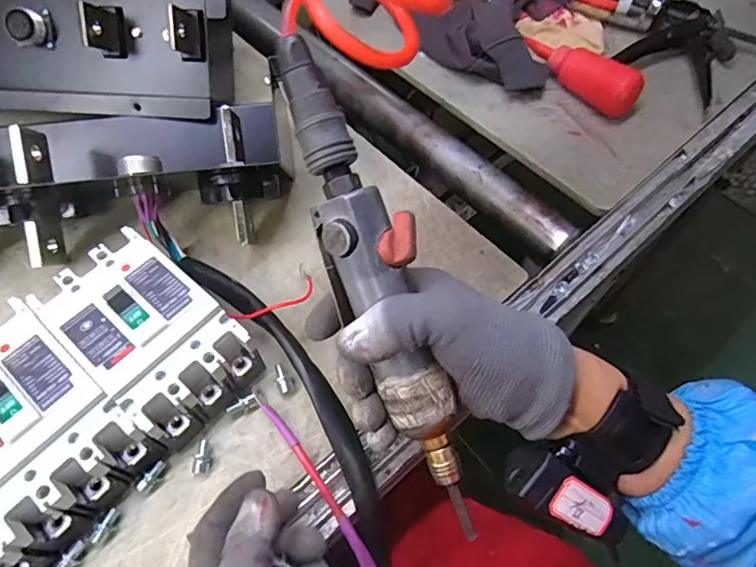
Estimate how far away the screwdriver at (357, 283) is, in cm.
28.1
